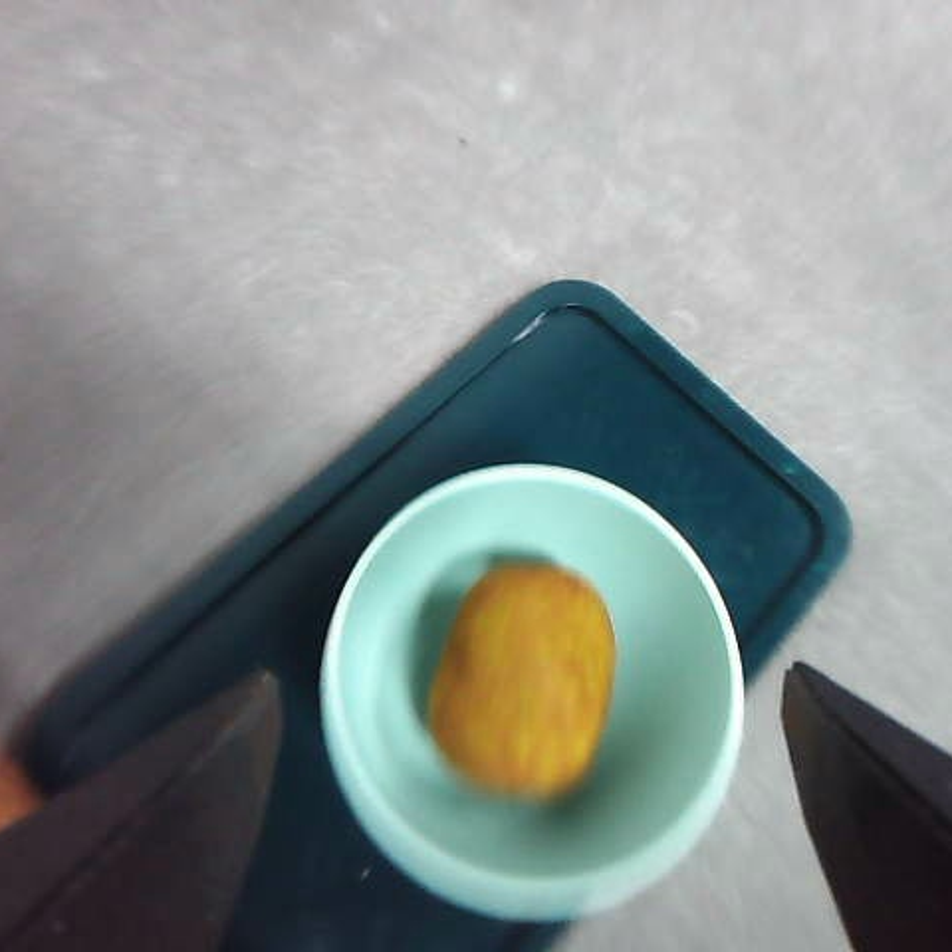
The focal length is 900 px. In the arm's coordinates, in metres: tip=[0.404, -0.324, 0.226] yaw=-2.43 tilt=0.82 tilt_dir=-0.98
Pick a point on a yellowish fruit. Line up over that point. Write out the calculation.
Yellowish fruit: pixel (522, 679)
Where the gripper would land: (464, 822)
Gap right in the picture ~ 0.014 m
Gap up in the picture ~ 0.037 m
Picture right, in the arm's axes = (cos(yaw), sin(yaw)) = (cos(-2.43), sin(-2.43)) = (-0.757, -0.653)
Picture up, in the arm's axes = (-sin(yaw), cos(yaw)) = (0.653, -0.757)
Move = gap right * picture right + gap up * picture up = 0.014 * (-0.757, -0.653) + 0.037 * (0.653, -0.757) = (0.014, -0.037) m
Goal = tip + move = (0.404, -0.324) + (0.014, -0.037) = (0.418, -0.361) m
Distance to move = sqrt(0.014**2 + (-0.037)**2) = 0.040 m
Lined up before moving (within 0.02 m)? 0.040 >= 0.02, so no
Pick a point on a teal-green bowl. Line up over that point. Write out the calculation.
Teal-green bowl: pixel (669, 738)
Where the gripper would land: (464, 822)
Gap right in the picture ~ 0.062 m
Gap up in the picture ~ 0.023 m
Picture right, in the arm's axes = (cos(yaw), sin(yaw)) = (cos(-2.43), sin(-2.43)) = (-0.757, -0.653)
Picture up, in the arm's axes = (-sin(yaw), cos(yaw)) = (0.653, -0.757)
Move = gap right * picture right + gap up * picture up = 0.062 * (-0.757, -0.653) + 0.023 * (0.653, -0.757) = (-0.032, -0.058) m
Goal = tip + move = (0.404, -0.324) + (-0.032, -0.058) = (0.372, -0.382) m
Distance to move = sqrt((-0.032)**2 + (-0.058)**2) = 0.066 m
Lined up before moving (within 0.02 m)? 0.066 >= 0.02, so no
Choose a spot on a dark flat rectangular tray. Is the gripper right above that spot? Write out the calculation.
Dark flat rectangular tray: pixel (623, 395)
Where the gripper would land: (464, 822)
Gap right in the picture ~ 0.060 m
Gap up in the picture ~ 0.163 m
Picture right, in the arm's axes = (cos(yaw), sin(yaw)) = (cos(-2.43), sin(-2.43)) = (-0.757, -0.653)
Picture up, in the arm's axes = (-sin(yaw), cos(yaw)) = (0.653, -0.757)
Move = gap right * picture right + gap up * picture up = 0.060 * (-0.757, -0.653) + 0.163 * (0.653, -0.757) = (0.061, -0.163) m
Goal = tip + move = (0.404, -0.324) + (0.061, -0.163) = (0.465, -0.487) m
Distance to move = sqrt(0.061**2 + (-0.163)**2) = 0.174 m
Lined up (within 0.02 m)? 0.174 >= 0.02, so no
